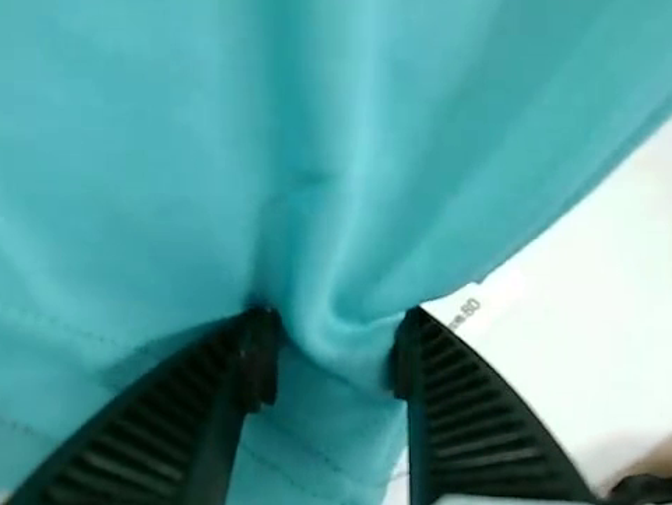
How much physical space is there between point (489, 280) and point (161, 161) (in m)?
0.069

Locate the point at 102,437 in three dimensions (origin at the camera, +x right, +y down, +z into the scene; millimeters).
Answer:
(-34, 27, 90)

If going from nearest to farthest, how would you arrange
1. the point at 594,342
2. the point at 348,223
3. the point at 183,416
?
the point at 183,416, the point at 348,223, the point at 594,342

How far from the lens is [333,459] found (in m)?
0.144

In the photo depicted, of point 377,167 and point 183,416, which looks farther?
point 377,167

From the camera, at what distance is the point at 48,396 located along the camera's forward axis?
124mm

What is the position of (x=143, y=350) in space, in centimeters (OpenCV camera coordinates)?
(-3.9, 2.0, 12.6)

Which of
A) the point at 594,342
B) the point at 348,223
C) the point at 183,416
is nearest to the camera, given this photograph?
the point at 183,416

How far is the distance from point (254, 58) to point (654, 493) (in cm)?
16.5

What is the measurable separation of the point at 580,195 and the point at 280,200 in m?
0.059

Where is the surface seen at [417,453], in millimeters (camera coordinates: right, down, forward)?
(12, 29, 93)

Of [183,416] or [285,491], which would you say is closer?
[183,416]

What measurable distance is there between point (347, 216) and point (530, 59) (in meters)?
0.046

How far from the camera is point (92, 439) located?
9.0 centimetres

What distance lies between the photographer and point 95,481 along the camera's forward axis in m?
0.083

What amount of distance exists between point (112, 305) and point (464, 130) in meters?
0.077

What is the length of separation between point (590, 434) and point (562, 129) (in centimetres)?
8.4

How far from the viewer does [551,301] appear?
0.138 m

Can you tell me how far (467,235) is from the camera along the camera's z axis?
0.126 m

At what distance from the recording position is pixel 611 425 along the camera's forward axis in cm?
16.6

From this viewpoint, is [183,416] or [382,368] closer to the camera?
[183,416]

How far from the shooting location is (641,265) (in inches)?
5.48

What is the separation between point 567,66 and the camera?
12.4 centimetres
